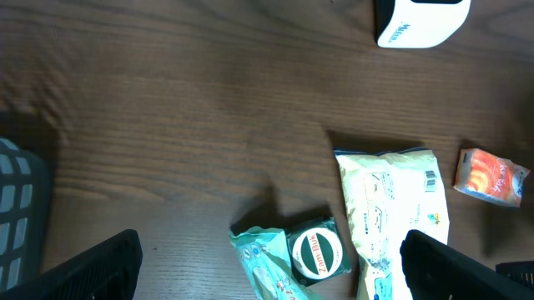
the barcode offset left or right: Right by 175 millimeters
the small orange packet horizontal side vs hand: Right
